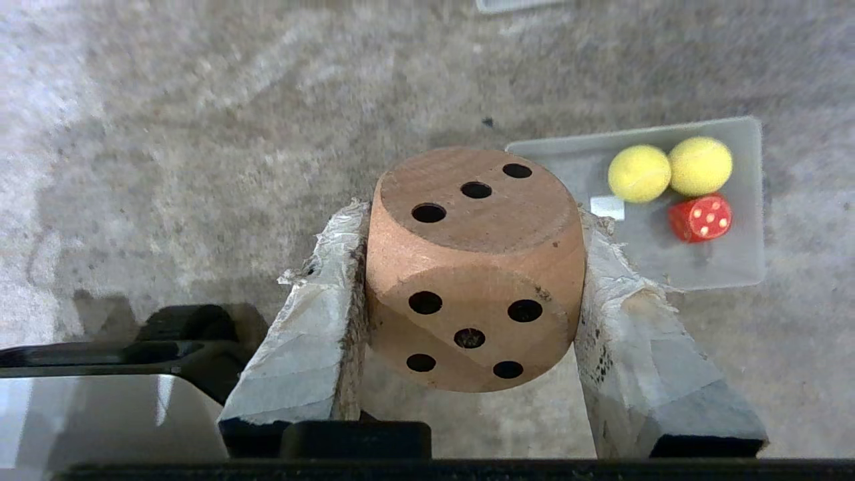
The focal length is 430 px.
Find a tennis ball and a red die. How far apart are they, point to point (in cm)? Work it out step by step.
Tennis ball: pixel (639, 169), depth ~ 46.9 cm
Red die: pixel (702, 216), depth ~ 47.6 cm
Offset across the image ~ 9.0 cm
Depth offset = 47.6 - 46.9 = 0.7 cm
Straight-line distance = sqrt(offset across the image**2 + depth offset**2) = sqrt(9.0**2 + 0.7**2) = 9.0 cm
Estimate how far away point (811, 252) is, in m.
0.528
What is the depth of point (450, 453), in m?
0.602
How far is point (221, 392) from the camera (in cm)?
34.7
